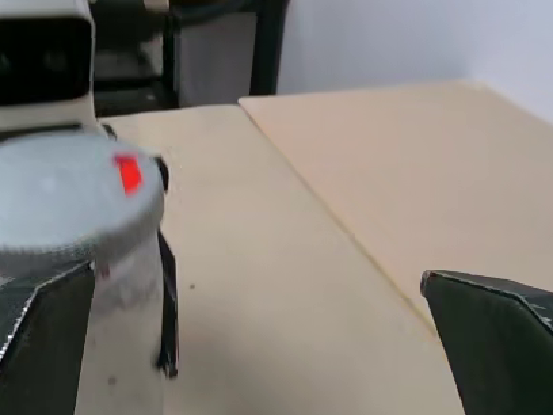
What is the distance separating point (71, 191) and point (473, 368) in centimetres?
9.4

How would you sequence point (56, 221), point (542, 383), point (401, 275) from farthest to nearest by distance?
1. point (401, 275)
2. point (56, 221)
3. point (542, 383)

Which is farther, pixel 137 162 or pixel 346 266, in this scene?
pixel 346 266

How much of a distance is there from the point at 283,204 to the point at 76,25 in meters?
0.383

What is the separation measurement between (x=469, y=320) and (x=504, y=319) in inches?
0.41

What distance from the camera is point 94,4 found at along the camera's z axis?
166mm

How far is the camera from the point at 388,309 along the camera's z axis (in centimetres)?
42.1

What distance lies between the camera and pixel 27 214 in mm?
116

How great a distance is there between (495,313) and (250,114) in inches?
25.33

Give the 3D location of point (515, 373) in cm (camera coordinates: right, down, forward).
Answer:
(3.4, 2.3, 7.8)

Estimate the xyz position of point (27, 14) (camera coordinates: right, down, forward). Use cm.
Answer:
(-7.1, -5.6, 15.0)

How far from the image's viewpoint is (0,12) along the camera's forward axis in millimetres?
146

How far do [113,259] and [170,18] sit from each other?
0.336 ft

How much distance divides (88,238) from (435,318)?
7.3 cm

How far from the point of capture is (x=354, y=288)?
1.436 ft

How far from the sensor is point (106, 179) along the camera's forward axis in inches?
5.20

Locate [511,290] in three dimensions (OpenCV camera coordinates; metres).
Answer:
(0.034, 0.012, 0.082)

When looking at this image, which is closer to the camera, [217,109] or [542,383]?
[542,383]

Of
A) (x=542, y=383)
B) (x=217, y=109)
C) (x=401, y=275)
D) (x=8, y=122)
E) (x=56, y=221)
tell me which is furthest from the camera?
(x=217, y=109)

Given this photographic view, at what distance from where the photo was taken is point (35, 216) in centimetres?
11.6

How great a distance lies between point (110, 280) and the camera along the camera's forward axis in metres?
0.122

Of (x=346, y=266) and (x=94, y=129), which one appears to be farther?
(x=346, y=266)

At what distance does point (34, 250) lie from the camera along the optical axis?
0.360 feet
